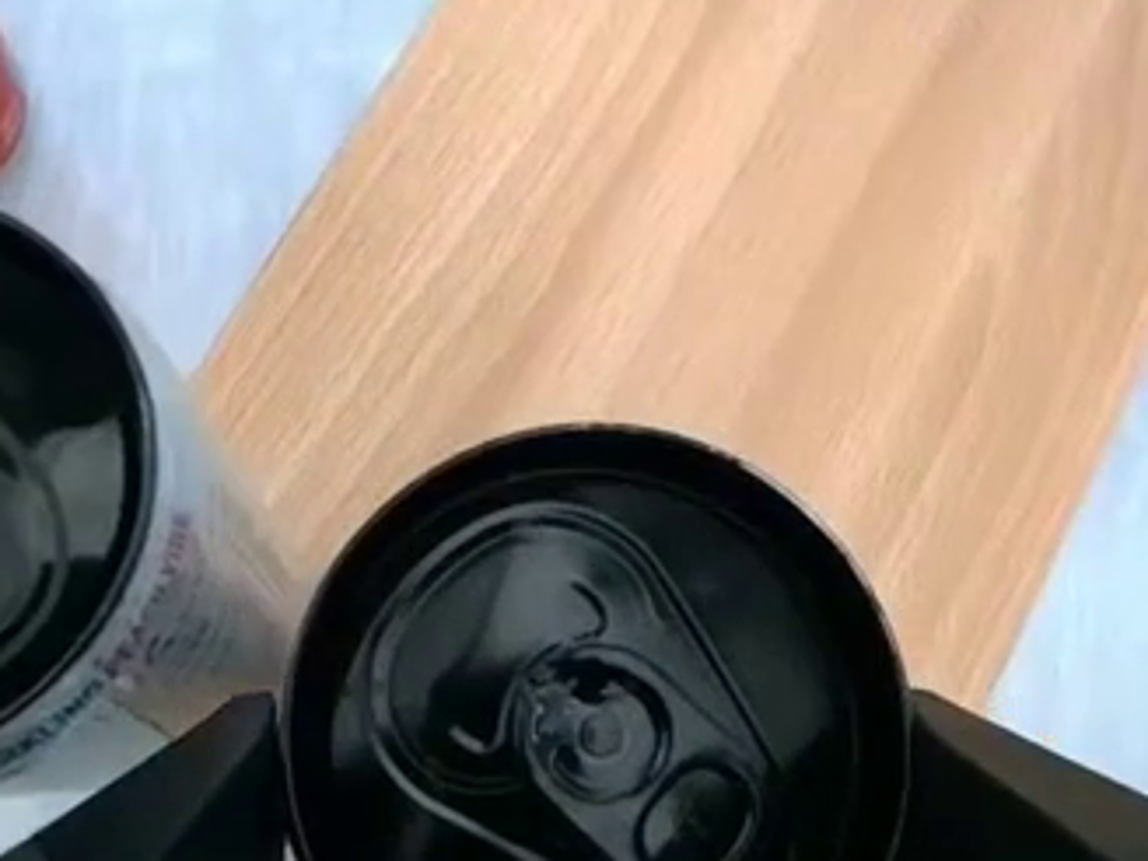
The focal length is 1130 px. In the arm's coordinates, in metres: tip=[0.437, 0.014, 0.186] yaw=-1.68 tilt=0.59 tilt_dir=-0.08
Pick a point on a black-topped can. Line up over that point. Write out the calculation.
Black-topped can: pixel (596, 740)
Spot straight below the gripper: (584, 765)
Error right in the picture ≈ 0.000 m
Error up in the picture ≈ 0.001 m
Picture right, in the arm's axes = (cos(yaw), sin(yaw)) = (cos(-1.68), sin(-1.68)) = (-0.109, -0.994)
Picture up, in the arm's axes = (-sin(yaw), cos(yaw)) = (0.994, -0.109)
Move = error right × picture right + error up × picture up = 0.000 × (-0.109, -0.994) + 0.001 × (0.994, -0.109) = (0.001, 0.000) m
New position = tip + move = (0.437, 0.014) + (0.001, 0.000) = (0.438, 0.014) m
Length of the move = √(0.001² + 0.000²) = 0.001 m
Already lined up (within 0.02 m)? 0.001 < 0.02, so yes
